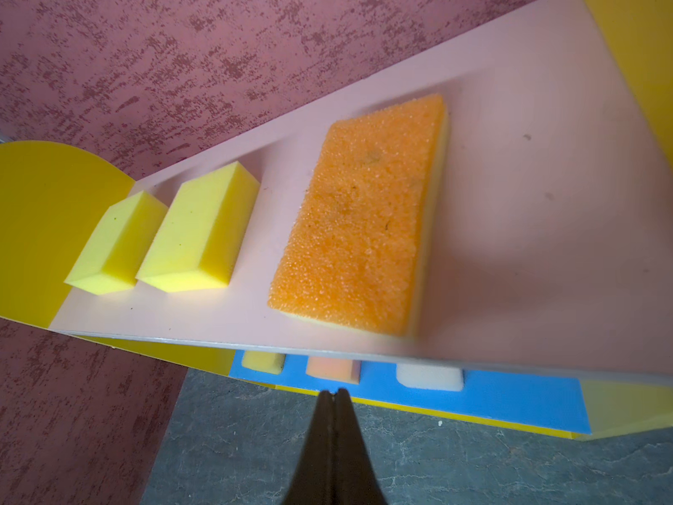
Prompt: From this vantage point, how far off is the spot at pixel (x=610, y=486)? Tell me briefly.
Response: The spot at pixel (x=610, y=486) appears at a camera distance of 34.2 cm.

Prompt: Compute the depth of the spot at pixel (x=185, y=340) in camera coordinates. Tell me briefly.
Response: The range from the camera to the spot at pixel (x=185, y=340) is 18.5 cm.

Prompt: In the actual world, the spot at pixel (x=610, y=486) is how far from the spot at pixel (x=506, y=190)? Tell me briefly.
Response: distance from the spot at pixel (x=610, y=486) to the spot at pixel (x=506, y=190) is roughly 42.6 cm

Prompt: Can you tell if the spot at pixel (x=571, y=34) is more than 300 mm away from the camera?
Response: no

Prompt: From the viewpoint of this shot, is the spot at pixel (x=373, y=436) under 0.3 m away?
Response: no

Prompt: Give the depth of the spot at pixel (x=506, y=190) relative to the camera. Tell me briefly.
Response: The camera is separated from the spot at pixel (x=506, y=190) by 12.7 cm.

